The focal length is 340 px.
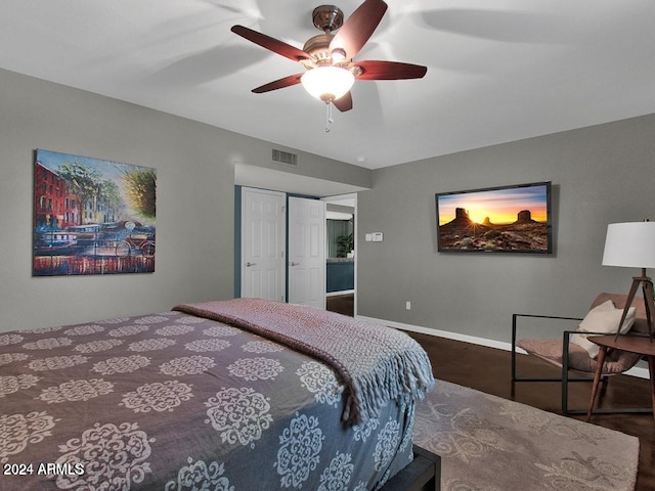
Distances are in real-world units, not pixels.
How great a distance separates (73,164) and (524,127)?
169 inches

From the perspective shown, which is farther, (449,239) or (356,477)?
(449,239)

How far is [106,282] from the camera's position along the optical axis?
2.96m

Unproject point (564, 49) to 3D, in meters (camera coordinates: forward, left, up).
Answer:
(2.21, -1.53, 1.26)

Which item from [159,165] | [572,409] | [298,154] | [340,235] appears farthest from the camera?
[340,235]

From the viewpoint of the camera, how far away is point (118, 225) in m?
3.00

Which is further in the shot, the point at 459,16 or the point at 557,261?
the point at 557,261

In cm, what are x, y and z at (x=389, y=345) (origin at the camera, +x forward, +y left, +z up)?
(152, -27, -44)

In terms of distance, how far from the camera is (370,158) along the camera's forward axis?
493cm

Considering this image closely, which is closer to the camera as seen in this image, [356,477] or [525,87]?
[356,477]

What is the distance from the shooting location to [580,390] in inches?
119

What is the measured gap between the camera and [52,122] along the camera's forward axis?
2.68m

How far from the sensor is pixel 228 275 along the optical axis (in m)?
3.79

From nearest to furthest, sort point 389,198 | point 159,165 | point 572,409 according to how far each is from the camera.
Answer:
point 572,409 < point 159,165 < point 389,198

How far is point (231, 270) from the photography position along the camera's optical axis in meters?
3.81

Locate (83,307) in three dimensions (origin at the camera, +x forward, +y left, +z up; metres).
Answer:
(2.84, 2.02, -0.51)

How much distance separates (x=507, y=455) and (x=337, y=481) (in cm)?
143

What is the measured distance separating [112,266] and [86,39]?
1.72m

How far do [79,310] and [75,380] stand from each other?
212 centimetres

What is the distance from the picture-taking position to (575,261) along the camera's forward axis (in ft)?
12.2

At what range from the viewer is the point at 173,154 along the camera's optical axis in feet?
11.0

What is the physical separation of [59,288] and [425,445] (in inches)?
116

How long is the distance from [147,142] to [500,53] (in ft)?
9.77
